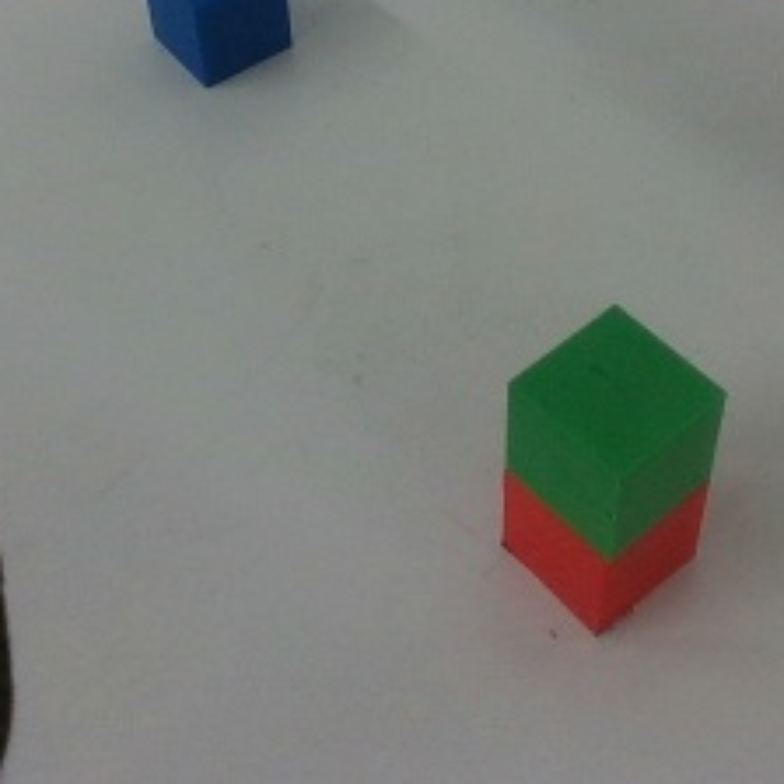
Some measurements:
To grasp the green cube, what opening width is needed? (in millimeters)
66 mm.
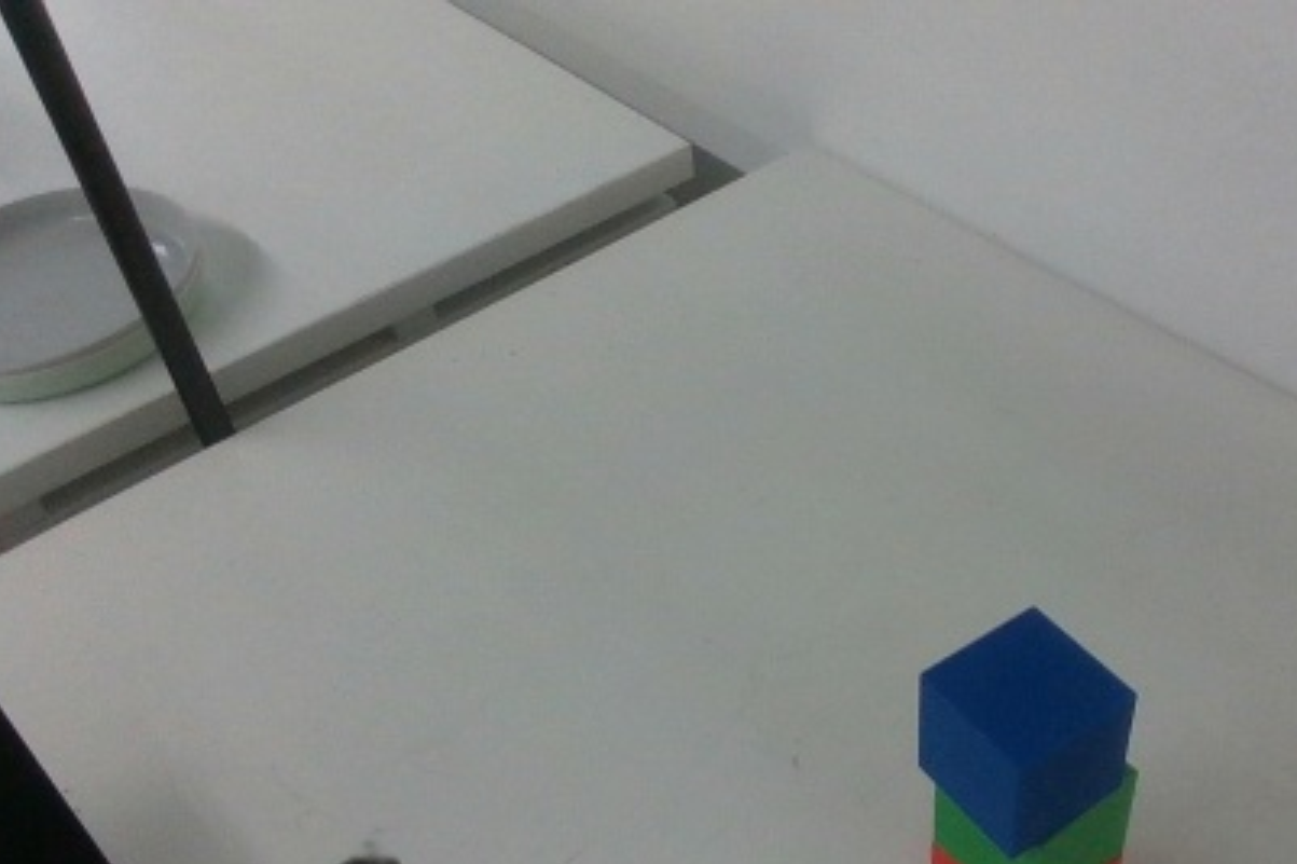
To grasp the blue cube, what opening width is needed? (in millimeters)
70 mm.
